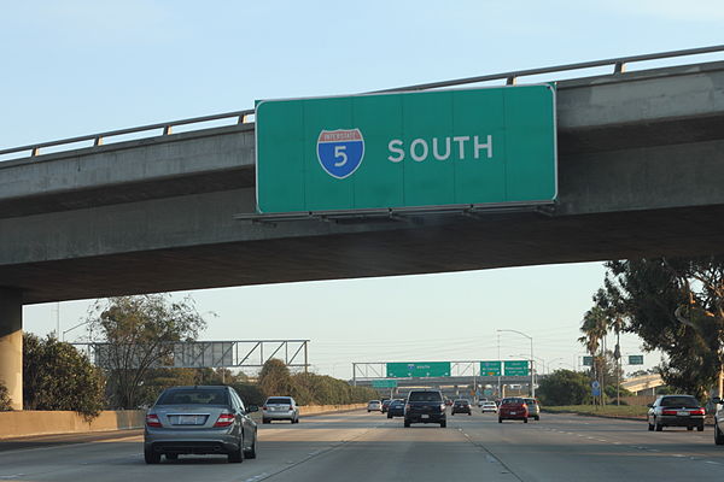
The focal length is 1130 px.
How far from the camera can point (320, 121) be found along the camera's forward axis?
88.7 feet

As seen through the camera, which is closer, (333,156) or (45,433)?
(333,156)

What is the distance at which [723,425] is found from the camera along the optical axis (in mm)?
30625

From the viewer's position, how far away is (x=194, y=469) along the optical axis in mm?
20750

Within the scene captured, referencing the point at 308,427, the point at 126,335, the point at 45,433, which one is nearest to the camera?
the point at 45,433

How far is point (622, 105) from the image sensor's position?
77.9ft

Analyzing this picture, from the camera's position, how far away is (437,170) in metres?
26.0

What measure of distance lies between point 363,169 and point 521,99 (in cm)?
404

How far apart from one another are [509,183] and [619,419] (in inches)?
1972

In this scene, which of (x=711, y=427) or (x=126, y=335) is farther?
(x=126, y=335)

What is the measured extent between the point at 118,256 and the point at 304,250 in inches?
204

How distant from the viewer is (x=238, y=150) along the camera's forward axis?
1089 inches

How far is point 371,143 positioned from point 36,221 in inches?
451

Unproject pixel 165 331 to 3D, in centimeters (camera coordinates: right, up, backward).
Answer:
(-1150, -534, -6600)

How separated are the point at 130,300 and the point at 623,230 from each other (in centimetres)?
4293

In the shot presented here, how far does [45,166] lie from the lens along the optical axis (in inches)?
1200

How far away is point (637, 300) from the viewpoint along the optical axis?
67750 millimetres

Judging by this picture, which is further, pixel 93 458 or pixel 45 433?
pixel 45 433

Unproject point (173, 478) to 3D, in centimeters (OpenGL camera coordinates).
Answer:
(-304, -384, -1812)

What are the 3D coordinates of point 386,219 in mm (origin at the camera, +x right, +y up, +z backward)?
(591, 504, -26891)

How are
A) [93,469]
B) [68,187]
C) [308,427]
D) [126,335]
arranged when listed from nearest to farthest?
1. [93,469]
2. [68,187]
3. [308,427]
4. [126,335]

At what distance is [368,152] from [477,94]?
9.46 ft

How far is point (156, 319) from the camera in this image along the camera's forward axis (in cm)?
6600
